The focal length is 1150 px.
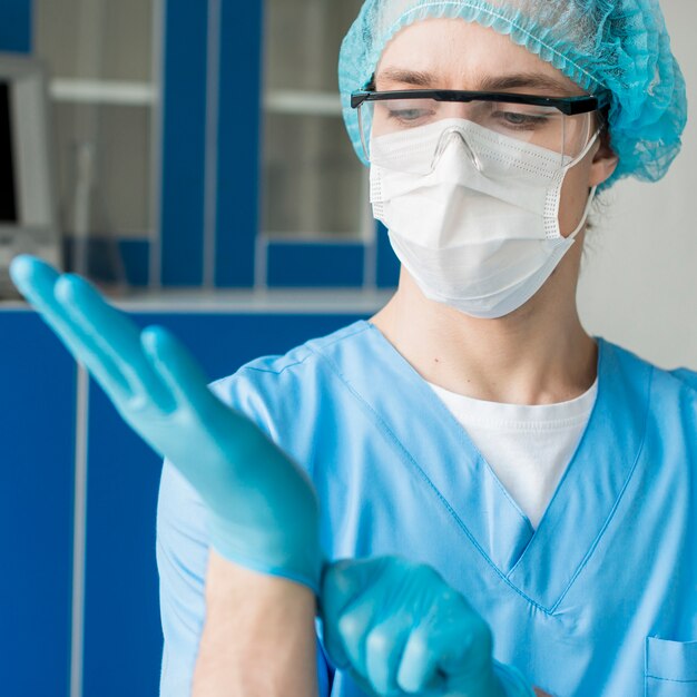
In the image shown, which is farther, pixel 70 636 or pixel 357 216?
pixel 357 216

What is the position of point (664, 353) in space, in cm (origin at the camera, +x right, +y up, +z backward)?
(47, -1, -173)

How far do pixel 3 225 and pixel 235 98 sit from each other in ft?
2.08

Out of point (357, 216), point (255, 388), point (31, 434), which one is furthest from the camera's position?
point (357, 216)

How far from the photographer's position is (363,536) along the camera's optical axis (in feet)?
3.65

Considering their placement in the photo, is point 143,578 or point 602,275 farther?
point 143,578

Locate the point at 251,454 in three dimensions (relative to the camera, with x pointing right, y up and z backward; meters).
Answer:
(-0.06, -0.07, -0.74)

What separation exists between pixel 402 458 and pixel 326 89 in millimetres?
1867

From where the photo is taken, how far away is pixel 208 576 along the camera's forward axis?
891 mm

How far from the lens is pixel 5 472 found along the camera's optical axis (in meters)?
2.29

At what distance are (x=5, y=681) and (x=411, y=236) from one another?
158 cm

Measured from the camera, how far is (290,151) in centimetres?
283

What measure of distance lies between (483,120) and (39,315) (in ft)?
4.47

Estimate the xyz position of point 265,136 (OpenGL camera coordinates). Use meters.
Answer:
(-0.20, 0.52, -2.80)

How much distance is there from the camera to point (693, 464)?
125cm

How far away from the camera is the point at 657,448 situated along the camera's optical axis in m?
1.26

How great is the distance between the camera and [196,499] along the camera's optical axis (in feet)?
3.31

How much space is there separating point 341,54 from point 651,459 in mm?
583

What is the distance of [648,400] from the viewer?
130cm

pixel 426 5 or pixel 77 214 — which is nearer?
pixel 426 5

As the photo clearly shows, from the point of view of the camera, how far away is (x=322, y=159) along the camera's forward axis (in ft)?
9.44

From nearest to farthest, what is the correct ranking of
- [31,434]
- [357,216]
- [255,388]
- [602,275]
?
[255,388], [602,275], [31,434], [357,216]

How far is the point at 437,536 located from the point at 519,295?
27 cm
